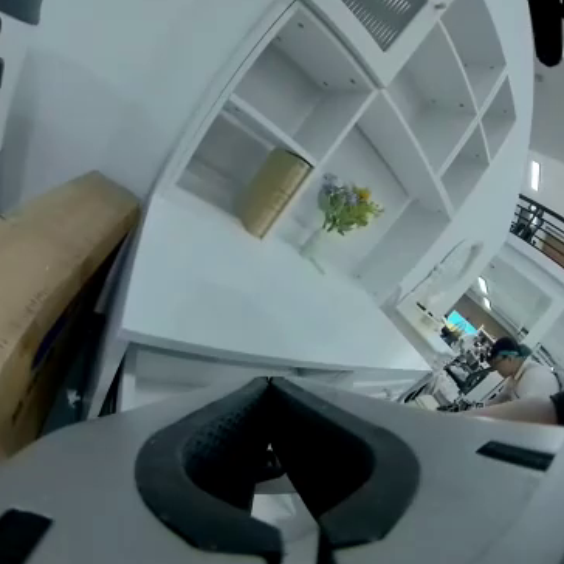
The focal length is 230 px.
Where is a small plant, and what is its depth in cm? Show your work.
Position in the image: (347, 206)
Edge pixels: (317, 199), (371, 220)
Apparent size = √((371 - 317)² + (220 - 199)²) = 58 px
Real size ≈ 21.0 cm
Distance from the camera = focal length · real size / apparent size = 230 · 21.0 / 58 = 83.3 cm
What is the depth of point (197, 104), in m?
0.58
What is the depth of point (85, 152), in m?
0.55
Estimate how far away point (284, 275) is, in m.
0.56
